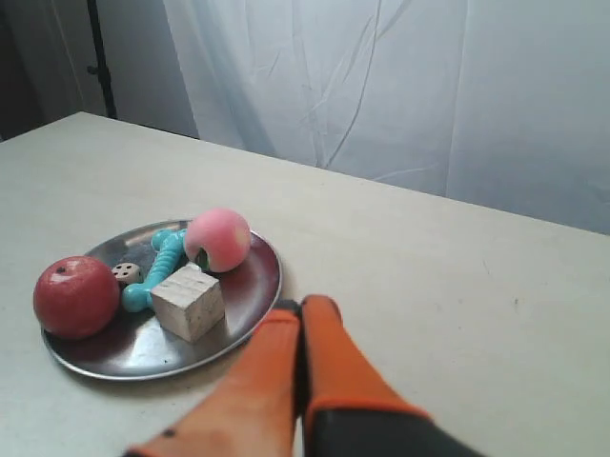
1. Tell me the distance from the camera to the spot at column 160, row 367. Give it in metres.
0.448 metres.
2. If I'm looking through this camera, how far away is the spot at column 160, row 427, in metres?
0.403 metres.
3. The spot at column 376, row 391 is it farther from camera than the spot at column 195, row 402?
No.
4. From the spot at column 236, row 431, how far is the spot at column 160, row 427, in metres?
0.391 metres.
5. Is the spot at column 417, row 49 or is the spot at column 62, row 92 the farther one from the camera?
The spot at column 62, row 92.
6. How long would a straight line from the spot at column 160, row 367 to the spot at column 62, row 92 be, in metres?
1.631 metres.
